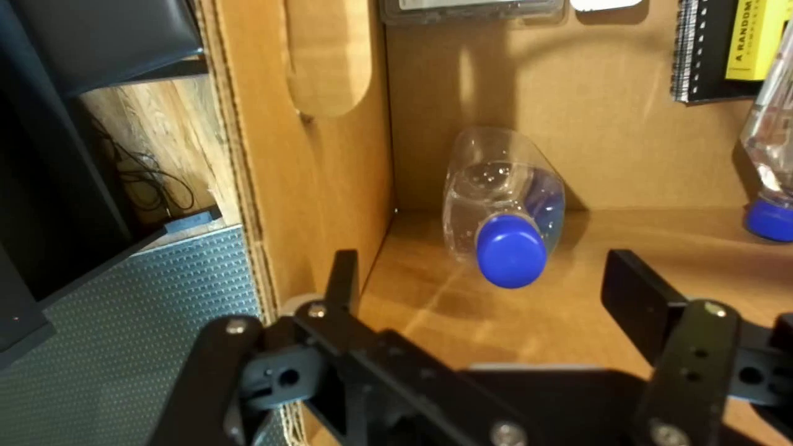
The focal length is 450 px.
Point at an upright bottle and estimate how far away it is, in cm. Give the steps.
Position in the image: (496, 185)
Opposite edges: (443, 194), (563, 222)
Span in the image = √((563 − 443)² + (222 − 194)²) = 123 px
Real span ≈ 7.1 cm
Distance = focal length × real span ÷ span in the image = 450 × 7.1 ÷ 123 = 26.0 cm
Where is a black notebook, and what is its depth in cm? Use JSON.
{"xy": [712, 56], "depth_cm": 31.4}
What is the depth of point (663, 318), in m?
0.127
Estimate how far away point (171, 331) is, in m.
1.631
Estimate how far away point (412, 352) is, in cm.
9.2
